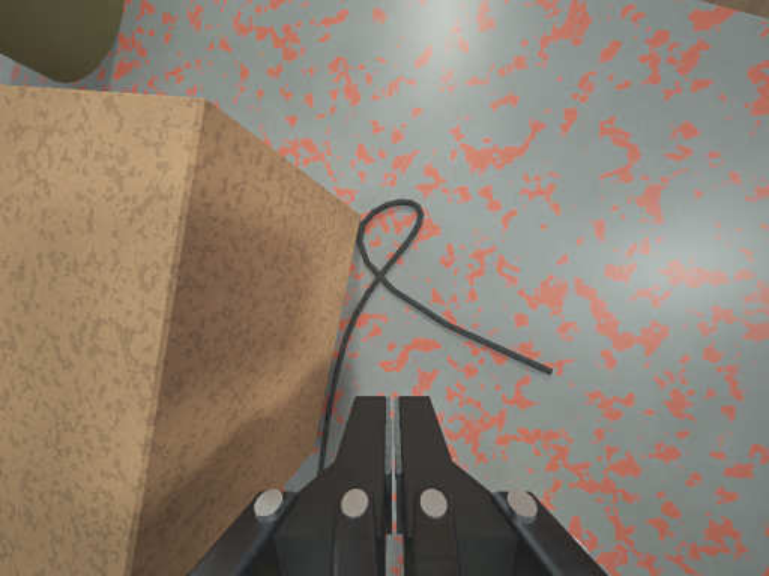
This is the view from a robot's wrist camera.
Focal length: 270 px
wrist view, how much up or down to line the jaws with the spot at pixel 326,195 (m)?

up: 0.065 m

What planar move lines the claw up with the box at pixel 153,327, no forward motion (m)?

left: 0.047 m; up: 0.039 m

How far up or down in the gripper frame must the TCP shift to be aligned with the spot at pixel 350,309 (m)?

up: 0.011 m

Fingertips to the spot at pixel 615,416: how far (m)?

about 0.097 m

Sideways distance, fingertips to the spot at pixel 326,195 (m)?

left: 0.024 m

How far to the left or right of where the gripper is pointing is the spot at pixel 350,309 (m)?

left: 0.021 m

